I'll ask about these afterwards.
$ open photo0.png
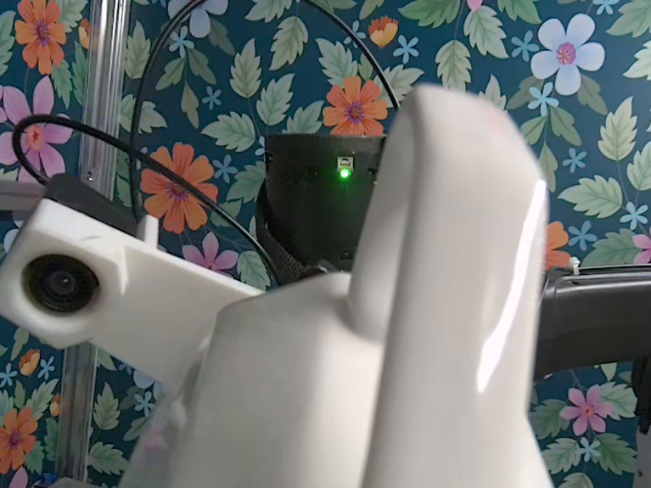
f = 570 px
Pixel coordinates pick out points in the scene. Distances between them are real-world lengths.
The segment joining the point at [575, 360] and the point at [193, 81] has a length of 70.7 cm.
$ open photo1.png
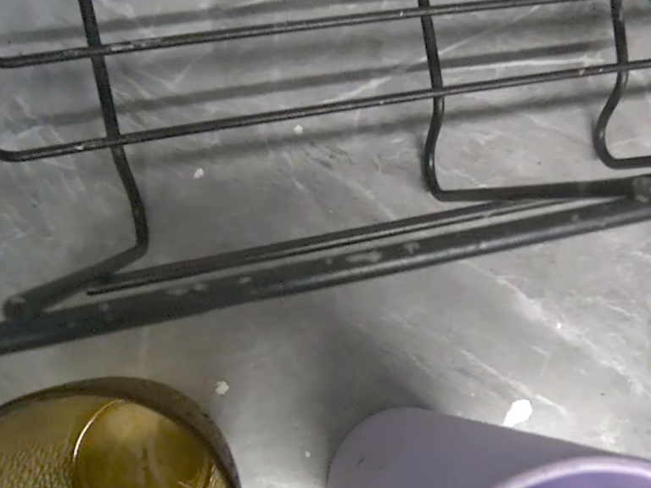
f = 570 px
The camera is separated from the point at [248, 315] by 20.8 cm.
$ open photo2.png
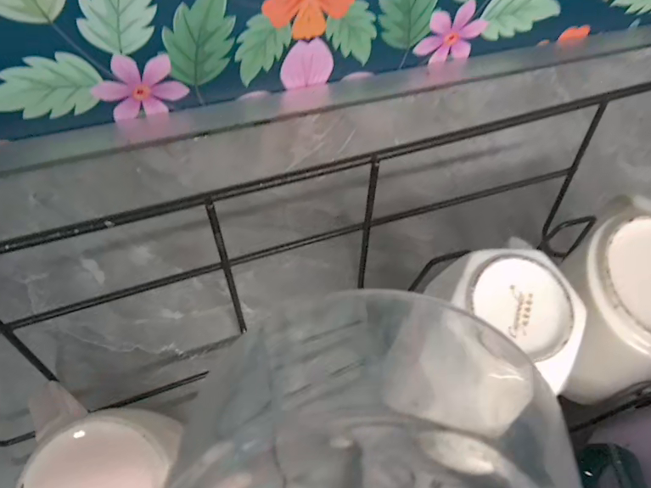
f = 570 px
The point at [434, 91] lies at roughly 47.3 cm from the camera.
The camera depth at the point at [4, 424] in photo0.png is 79.0 cm.
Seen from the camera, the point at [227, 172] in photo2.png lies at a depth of 41.9 cm.
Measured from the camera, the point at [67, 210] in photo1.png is 20.1 cm away.
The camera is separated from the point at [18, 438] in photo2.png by 32.4 cm.
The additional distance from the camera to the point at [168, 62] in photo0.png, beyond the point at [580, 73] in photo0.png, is 14.0 cm.
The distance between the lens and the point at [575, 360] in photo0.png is 32.5 cm.
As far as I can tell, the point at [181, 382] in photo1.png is 20.4 cm from the camera.
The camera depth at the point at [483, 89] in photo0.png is 78.0 cm.
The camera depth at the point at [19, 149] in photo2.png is 41.5 cm.
